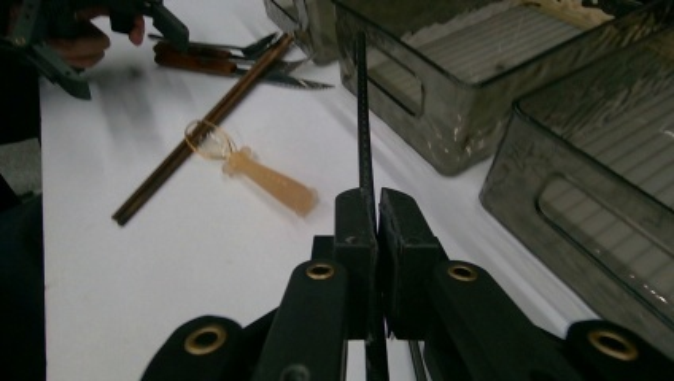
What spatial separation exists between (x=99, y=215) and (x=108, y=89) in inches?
6.94

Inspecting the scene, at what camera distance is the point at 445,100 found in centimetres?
20.1

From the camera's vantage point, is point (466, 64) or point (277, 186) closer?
point (277, 186)

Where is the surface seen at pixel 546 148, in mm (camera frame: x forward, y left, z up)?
(157, -96, 19)

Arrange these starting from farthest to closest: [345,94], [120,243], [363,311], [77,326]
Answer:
[345,94]
[120,243]
[77,326]
[363,311]

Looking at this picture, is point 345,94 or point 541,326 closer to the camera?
point 541,326

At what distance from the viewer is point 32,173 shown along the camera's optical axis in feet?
3.551

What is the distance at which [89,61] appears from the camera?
1.103 ft

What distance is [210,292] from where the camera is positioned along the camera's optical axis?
0.205 m

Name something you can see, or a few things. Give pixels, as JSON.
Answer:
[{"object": "black stick", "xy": [363, 119]}]

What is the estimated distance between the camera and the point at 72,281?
219mm

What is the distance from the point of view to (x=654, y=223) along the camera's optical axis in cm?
13.0

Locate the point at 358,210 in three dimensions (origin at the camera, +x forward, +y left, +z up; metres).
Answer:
(0.088, -0.005, -0.005)

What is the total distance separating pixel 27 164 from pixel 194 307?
1.303 meters

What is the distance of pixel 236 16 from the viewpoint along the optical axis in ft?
1.431

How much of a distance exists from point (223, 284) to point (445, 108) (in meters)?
0.170

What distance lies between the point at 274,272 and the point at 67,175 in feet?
0.688

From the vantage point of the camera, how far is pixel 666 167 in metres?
0.225
